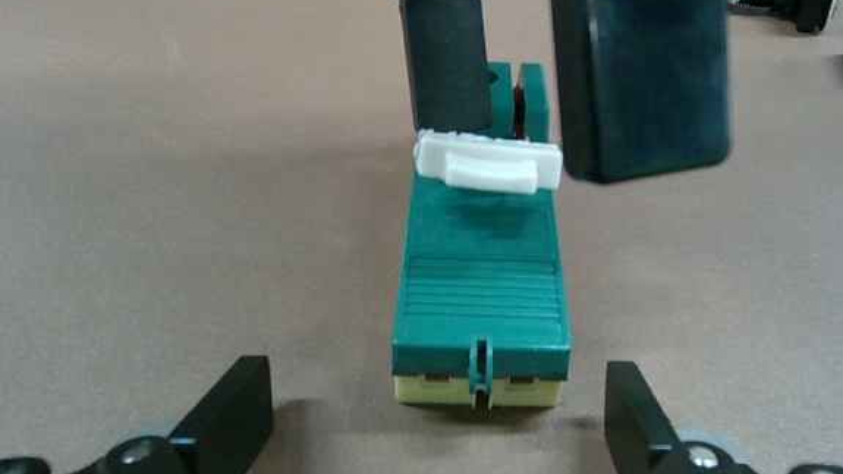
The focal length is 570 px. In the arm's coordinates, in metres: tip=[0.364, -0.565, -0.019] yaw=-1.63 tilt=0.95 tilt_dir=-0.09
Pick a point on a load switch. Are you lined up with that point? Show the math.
Load switch: at (483, 289)
Spot straight below the gripper: (438, 393)
Error right in the image ≈ 0.012 m
Error up in the image ≈ 0.008 m
Image right, in the arm's axes = (cos(yaw), sin(yaw)) = (cos(-1.63), sin(-1.63)) = (-0.059, -0.998)
Image up, in the arm's axes = (-sin(yaw), cos(yaw)) = (0.998, -0.059)
Move = error right · image right + error up · image up = 0.012 · (-0.059, -0.998) + 0.008 · (0.998, -0.059) = (0.007, -0.012) m
Target = tip + move = (0.364, -0.565) + (0.007, -0.012) = (0.371, -0.577) m
Length of the move = √(0.007² + (-0.012)²) = 0.014 m
Lined up (within 0.02 m)? 0.014 < 0.02, so yes
